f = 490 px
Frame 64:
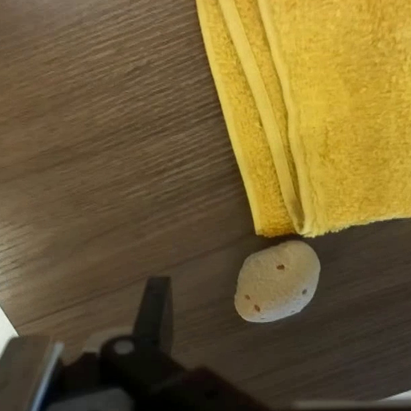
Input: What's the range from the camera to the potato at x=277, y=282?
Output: Around 11.3 in.
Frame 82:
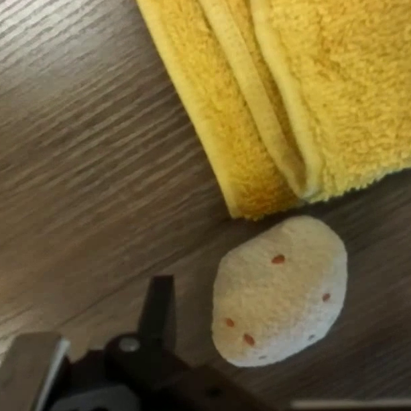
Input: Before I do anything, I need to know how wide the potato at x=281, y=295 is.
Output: Around 2.1 in.
